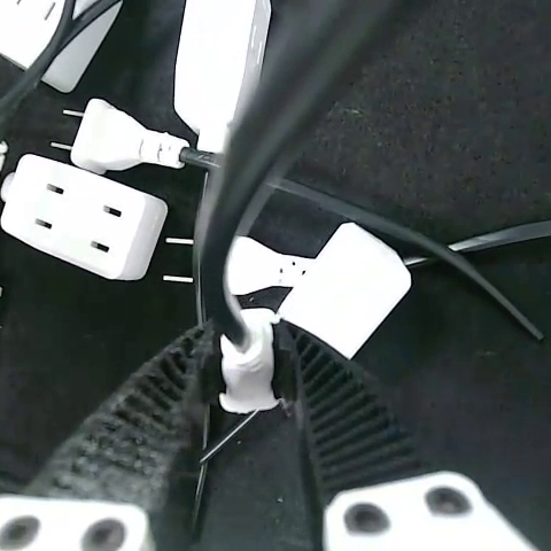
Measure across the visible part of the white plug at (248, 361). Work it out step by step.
Physical size: about 1.2 cm
Edge pixels: (220, 361), (273, 361)
Size in pixels = 273 - 220 = 53 px
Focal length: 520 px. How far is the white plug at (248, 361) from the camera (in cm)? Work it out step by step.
Depth = focal length * physical size / size in pixels = 520 * 1.2 / 53 = 11.8 cm
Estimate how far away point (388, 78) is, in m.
0.174
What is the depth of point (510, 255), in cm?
16.3
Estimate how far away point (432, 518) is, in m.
0.075
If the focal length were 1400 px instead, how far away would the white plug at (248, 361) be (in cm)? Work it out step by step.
Depth = focal length * physical size / size in pixels = 1400 * 1.2 / 53 = 31.7 cm
